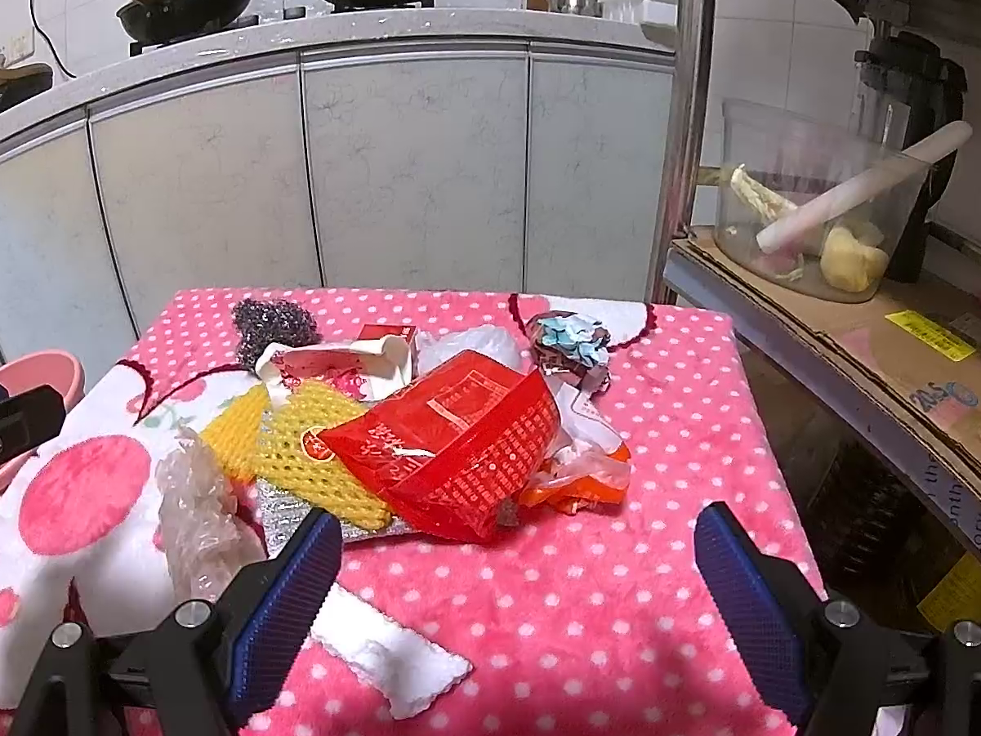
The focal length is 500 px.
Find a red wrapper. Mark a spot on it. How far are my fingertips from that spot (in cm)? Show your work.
Where the fingertips would meet: at (522, 511), depth ≈ 12.9 cm
Red wrapper: at (463, 450), depth ≈ 19.3 cm
Forward = object depth - fingertip depth = 19.3 - 12.9 = 6.4 cm
Right of the fingertips ≈ -2.2 cm
Down from the fingertips ≈ -0.7 cm
Total distance = √(forward² + right² + down²) = √(6.4² + (-2.2)² + (-0.7)²) = 6.8 cm
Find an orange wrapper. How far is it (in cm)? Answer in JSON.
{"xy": [582, 479], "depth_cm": 23.2}
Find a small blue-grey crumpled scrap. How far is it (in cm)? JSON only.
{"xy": [568, 337], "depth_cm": 30.9}
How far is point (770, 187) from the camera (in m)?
0.461
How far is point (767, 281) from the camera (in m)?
0.409
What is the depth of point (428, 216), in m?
0.870
